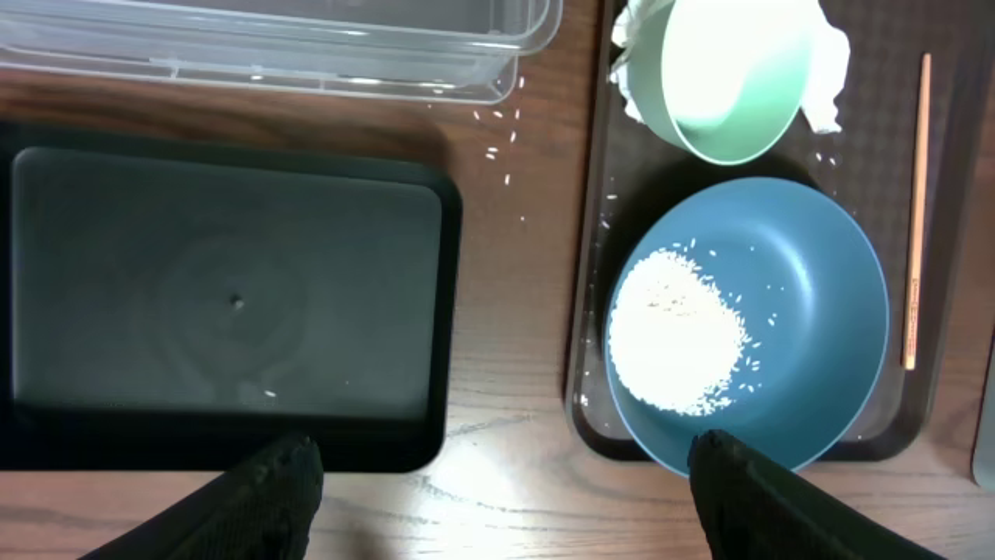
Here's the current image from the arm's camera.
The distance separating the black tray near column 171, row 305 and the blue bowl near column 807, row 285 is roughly 42.7 cm.
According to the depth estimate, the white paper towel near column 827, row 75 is 35.6 cm from the camera.
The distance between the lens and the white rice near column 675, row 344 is 36.0 cm.
